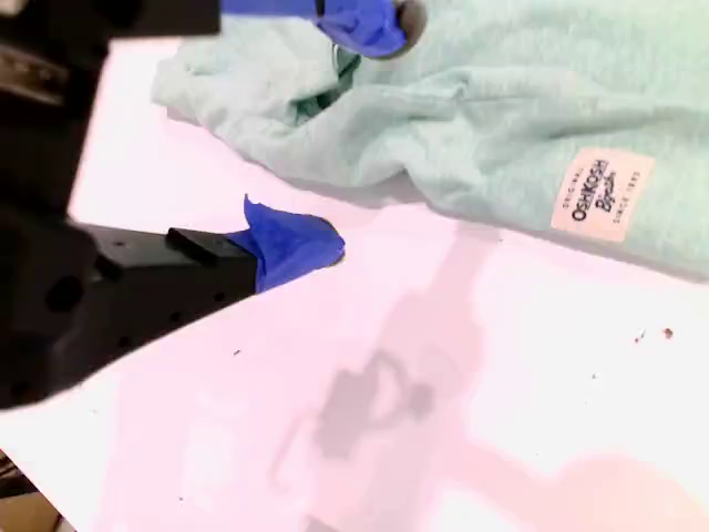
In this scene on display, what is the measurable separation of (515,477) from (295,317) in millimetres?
110

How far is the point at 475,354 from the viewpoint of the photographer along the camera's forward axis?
0.16 m

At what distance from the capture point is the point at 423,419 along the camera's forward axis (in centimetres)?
16.6

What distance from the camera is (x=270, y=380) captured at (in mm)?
205

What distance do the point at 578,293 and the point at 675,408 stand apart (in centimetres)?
4.2

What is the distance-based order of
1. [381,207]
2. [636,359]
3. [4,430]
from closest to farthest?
[636,359] < [381,207] < [4,430]

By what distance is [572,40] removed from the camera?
13.5cm

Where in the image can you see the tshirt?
[521,100]

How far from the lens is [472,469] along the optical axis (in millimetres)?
154

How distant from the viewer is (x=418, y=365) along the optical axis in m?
0.17

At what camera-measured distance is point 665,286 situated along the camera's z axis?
131mm

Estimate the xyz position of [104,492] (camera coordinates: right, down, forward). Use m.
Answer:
(-0.151, 0.132, 0.257)

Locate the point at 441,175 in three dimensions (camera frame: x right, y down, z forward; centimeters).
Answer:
(2.9, -3.4, 15.3)

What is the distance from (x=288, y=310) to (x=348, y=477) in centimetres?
7.6

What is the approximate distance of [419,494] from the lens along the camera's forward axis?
16.3 centimetres

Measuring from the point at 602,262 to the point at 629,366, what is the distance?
3.3 centimetres

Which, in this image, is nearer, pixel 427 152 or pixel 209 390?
pixel 427 152

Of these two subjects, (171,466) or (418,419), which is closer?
(418,419)
